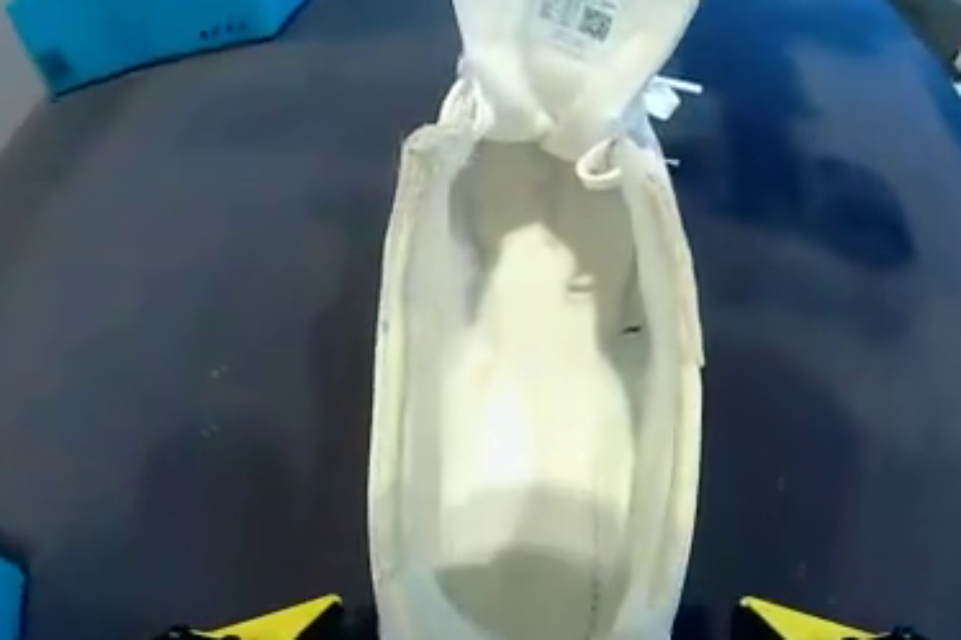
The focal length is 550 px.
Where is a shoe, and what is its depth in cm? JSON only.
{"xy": [538, 363], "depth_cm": 20.2}
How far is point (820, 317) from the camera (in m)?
0.24
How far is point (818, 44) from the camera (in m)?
0.36
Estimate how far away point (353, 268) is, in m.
0.23
